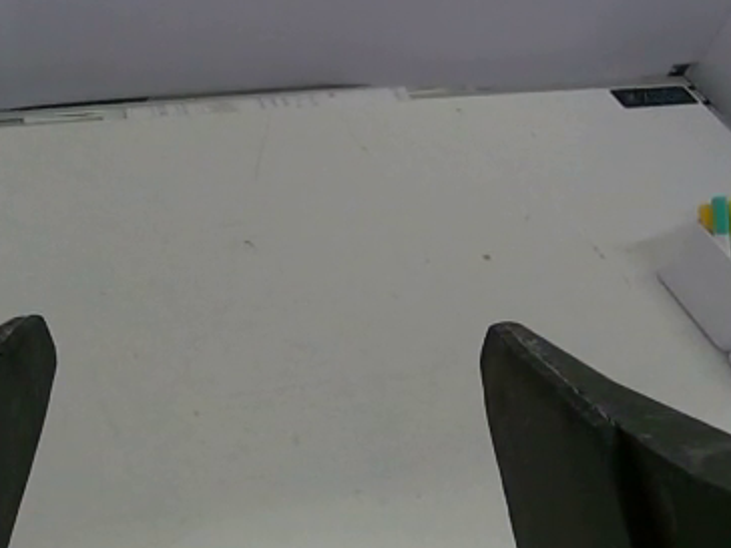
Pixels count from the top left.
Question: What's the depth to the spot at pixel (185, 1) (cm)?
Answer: 68.8cm

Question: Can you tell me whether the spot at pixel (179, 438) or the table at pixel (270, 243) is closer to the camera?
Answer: the spot at pixel (179, 438)

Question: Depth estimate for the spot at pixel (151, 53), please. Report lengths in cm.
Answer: 71.6cm

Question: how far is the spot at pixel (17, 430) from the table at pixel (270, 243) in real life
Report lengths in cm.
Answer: 52.1cm

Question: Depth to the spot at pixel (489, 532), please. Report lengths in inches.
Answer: 20.7in

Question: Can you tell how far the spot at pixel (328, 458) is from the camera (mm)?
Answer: 533mm

